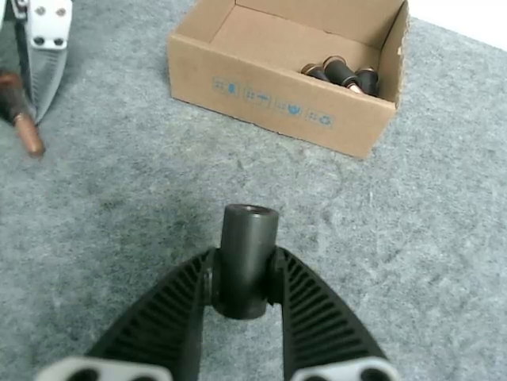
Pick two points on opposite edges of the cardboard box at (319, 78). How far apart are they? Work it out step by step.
Actual size ≈ 15.7 cm
Edge pixels: (170, 78), (401, 78)
Apparent size = 401 - 170 = 231 px
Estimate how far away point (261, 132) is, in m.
0.259
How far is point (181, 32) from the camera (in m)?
0.239
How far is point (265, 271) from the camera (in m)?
0.125
